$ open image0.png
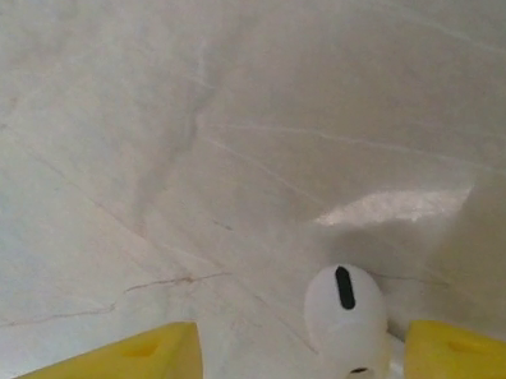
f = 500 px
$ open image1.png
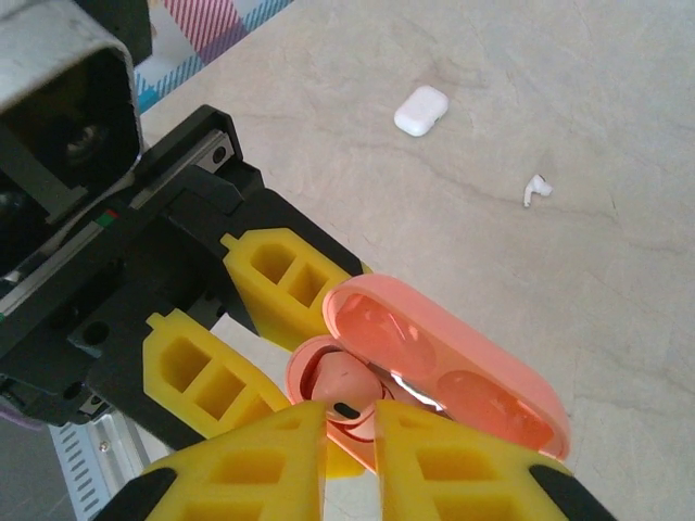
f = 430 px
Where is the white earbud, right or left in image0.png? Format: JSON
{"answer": "right"}

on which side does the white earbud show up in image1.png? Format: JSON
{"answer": "right"}

